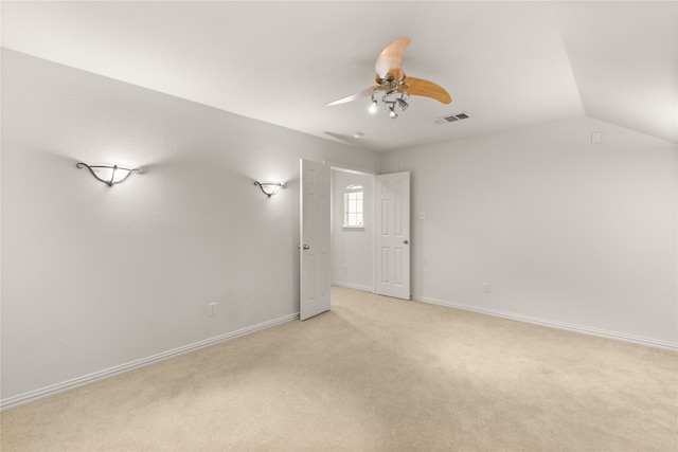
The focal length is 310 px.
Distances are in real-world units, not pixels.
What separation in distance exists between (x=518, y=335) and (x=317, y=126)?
11.4 ft

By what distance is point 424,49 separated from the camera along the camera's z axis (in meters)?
2.19

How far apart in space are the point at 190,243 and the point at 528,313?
4183mm

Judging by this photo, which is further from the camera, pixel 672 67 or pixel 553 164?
pixel 553 164

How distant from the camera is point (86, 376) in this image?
251cm

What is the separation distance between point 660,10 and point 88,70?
3695mm

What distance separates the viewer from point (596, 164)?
357cm

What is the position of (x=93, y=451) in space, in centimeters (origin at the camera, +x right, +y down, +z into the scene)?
(-141, 130, 178)

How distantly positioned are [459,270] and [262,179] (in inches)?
123

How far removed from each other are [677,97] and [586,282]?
2186 millimetres

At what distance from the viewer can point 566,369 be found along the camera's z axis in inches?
107

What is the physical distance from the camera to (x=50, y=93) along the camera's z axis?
7.75 ft

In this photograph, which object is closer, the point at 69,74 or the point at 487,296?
the point at 69,74

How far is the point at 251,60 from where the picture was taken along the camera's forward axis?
7.81ft

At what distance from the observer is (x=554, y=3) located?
169cm

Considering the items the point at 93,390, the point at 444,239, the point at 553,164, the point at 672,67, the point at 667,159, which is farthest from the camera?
the point at 444,239

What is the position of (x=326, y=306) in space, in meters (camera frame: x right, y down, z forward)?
(-0.18, 1.17, 4.50)

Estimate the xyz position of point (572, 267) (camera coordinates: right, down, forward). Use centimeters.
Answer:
(281, 50, 373)

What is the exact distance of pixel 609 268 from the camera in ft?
11.5

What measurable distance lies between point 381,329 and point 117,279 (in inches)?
109

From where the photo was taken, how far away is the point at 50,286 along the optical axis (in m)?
2.37

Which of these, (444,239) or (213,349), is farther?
(444,239)

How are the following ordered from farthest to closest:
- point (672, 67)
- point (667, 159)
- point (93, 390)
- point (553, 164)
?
1. point (553, 164)
2. point (667, 159)
3. point (93, 390)
4. point (672, 67)
